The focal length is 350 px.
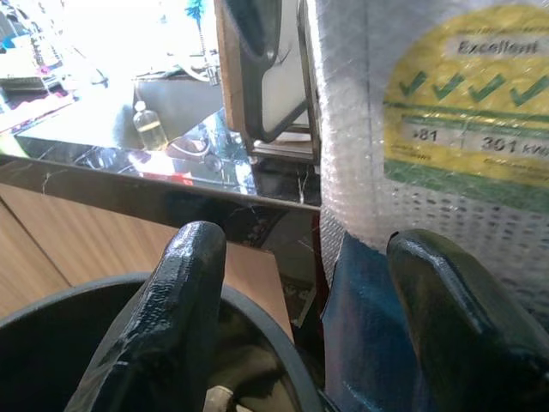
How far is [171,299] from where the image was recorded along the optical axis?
64 millimetres

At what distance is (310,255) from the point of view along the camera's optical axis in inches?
18.45

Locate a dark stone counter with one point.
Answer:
[129,163]

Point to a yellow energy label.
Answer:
[463,94]

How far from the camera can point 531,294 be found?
189 millimetres

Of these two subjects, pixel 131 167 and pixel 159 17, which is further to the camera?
pixel 159 17

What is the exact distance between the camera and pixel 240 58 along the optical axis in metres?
0.340

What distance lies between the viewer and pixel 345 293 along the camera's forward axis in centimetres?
34.2

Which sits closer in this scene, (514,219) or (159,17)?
(514,219)

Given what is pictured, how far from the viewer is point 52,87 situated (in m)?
1.211

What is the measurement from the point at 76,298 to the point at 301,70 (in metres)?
0.328

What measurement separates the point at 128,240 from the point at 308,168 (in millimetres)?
496

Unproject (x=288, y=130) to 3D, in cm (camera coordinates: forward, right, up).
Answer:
(47.0, 1.6, 9.9)

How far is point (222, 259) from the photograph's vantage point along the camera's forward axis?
0.097m

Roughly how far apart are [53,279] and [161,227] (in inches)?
23.11

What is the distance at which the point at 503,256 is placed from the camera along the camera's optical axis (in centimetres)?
18.5

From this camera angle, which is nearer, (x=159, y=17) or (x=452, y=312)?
(x=452, y=312)

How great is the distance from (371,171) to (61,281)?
1.109 meters

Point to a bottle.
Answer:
(147,124)

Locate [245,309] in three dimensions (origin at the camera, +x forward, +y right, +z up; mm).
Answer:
(220, -19, -66)
